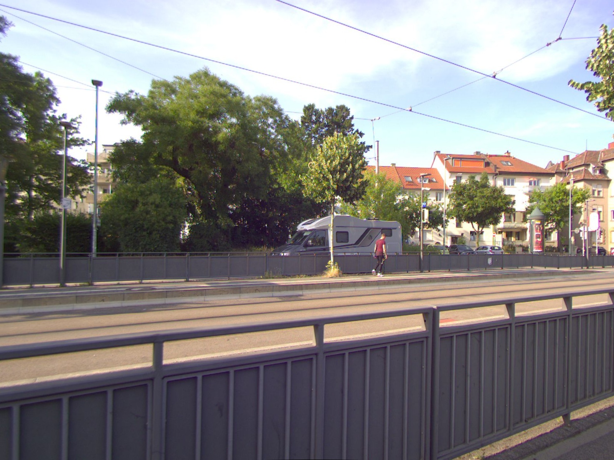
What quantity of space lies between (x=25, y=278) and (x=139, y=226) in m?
8.59

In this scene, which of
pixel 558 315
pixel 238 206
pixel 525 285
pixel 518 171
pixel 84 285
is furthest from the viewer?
pixel 518 171

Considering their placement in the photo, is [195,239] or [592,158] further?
[592,158]

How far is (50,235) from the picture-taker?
62.7ft

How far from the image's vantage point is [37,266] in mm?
10992

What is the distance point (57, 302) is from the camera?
8.74 m

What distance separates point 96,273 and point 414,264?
13.2m

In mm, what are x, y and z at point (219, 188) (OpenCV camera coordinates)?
(-6054, -2803, 26459)

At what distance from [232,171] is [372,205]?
48.7 ft

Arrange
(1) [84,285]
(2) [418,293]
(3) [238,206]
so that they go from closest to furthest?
(1) [84,285] → (2) [418,293] → (3) [238,206]

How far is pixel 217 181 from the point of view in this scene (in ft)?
75.7

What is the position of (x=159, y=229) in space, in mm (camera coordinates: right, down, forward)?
(-7532, -11, 19440)

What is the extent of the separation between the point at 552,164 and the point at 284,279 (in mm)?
74324

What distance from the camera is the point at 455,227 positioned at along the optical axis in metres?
61.3

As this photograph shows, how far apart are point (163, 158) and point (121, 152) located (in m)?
2.28

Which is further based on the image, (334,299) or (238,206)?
(238,206)

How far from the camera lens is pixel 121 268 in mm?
11981

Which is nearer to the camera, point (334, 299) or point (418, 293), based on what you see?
point (334, 299)

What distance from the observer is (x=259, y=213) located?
28902 millimetres

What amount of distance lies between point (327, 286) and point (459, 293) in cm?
409

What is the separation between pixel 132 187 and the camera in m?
19.3

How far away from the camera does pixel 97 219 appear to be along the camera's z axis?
18047 mm

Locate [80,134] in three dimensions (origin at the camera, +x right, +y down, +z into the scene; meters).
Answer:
(-20.06, -8.13, 34.04)
